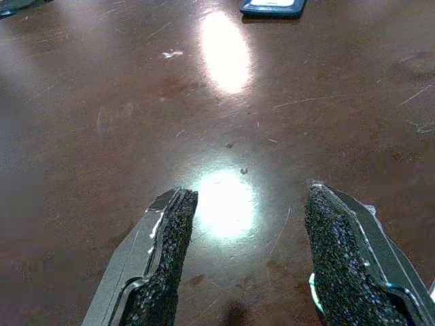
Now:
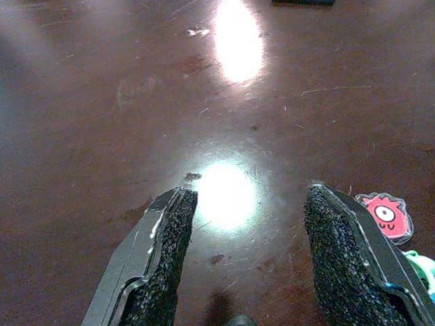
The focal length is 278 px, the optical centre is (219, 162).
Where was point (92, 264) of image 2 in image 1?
[77, 295]
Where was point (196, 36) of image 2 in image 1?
[171, 58]
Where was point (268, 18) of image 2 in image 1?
[239, 35]
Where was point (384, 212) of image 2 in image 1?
hidden
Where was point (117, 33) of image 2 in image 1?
[95, 60]
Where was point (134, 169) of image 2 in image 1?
[115, 196]
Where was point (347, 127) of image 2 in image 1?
[318, 138]
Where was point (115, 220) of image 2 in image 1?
[99, 249]
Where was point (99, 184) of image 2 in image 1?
[82, 214]
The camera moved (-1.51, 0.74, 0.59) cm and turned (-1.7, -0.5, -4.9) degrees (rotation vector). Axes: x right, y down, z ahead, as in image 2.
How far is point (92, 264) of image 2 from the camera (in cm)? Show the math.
Match in image 1: (77, 295)
Lens distortion: small
Corrected for the turn = (77, 295) rotated by (1.7, 0.5, 4.9) degrees = (72, 272)
Disparity in x = 72 − 92 = -20 px
Pixels from centre = 72 − 219 = -147 px
Depth = (focal length × move right − pixels from centre × move ahead) / disparity = (278 × (-1.51) − (-147) × 0.59) / (-20) = (-419.78 − (-86.73)) / (-20) = -333.05 / (-20) = 16.7 cm
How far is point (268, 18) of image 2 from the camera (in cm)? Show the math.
Match in image 1: (239, 35)
Lens distortion: small
Corrected for the turn = (239, 35) rotated by (1.7, 0.5, 4.9) degrees = (253, 27)
Disparity in x = 253 − 268 = -15 px
Pixels from centre = 253 − 219 = 34 px
Depth = (focal length × move right − pixels from centre × move ahead) / disparity = (278 × (-1.51) − 34 × 0.59) / (-15) = (-419.78 − 20.06) / (-15) = -439.84 / (-15) = 29.3 cm
